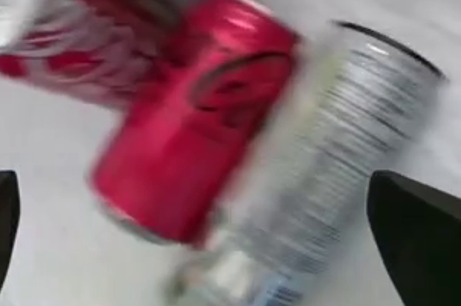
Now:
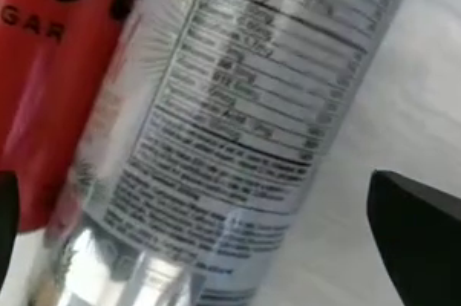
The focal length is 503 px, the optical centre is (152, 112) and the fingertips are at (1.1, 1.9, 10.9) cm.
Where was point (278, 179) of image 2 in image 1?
[323, 236]
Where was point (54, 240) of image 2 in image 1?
[199, 248]
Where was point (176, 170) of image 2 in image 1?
[272, 221]
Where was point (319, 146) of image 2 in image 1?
[345, 223]
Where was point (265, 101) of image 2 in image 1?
[321, 196]
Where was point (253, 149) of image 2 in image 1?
[313, 218]
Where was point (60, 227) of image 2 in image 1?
[203, 241]
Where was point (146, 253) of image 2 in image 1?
[251, 260]
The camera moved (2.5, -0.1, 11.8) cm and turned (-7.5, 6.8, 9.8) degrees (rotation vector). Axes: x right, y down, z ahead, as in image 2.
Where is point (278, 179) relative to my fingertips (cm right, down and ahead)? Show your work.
Match in image 1: (323, 236)
Lens distortion: small
With the camera's turn undone = (323, 236) rotated by (7.5, -6.8, -9.8) degrees = (268, 141)
Disparity in y = 141 - 179 = -38 px
Pixels from centre = 141 - 112 = 29 px
Depth = (focal length × move down - pixels from centre × move ahead) / disparity = (503 × (-0.1) - 29 × 11.8) / (-38) = (-50.3 - 342.2) / (-38) = -392.5 / (-38) = 10.3 cm
Right of the camera = (x - centre x) × depth / focal length = (278 - 152) × 10.3 / 503 = 2.6 cm
Down from the camera = (y - centre y) × depth / focal length = (179 - 112) × 10.3 / 503 = 1.4 cm
From the fingertips = (right, down, depth) - fingertips = (2.6, 1.4, 10.3) - (1.1, 1.9, 10.9) = (1.5, -0.5, -0.6) cm
If I closed now, would that point be between the fingertips? yes
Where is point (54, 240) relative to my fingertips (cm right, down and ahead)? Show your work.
Match in image 1: (199, 248)
Lens distortion: small
With the camera's turn undone = (199, 248) rotated by (7.5, -6.8, -9.8) degrees = (155, 174)
Disparity in x = 155 - 54 = 101 px
Pixels from centre = 155 - 152 = 3 px
Depth = (focal length × move right - pixels from centre × move ahead) / disparity = (503 × 2.5 - 3 × 11.8) / 101 = (1257.5 - 35.4) / 101 = 1222.1 / 101 = 12.1 cm
Right of the camera = (x - centre x) × depth / focal length = (54 - 152) × 12.1 / 503 = -2.4 cm
Down from the camera = (y - centre y) × depth / focal length = (240 - 112) × 12.1 / 503 = 3.1 cm
From the fingertips = (right, down, depth) - fingertips = (-2.4, 3.1, 12.1) - (1.1, 1.9, 10.9) = (-3.5, 1.2, 1.2) cm
If I closed now, would that point be between the fingertips? maybe
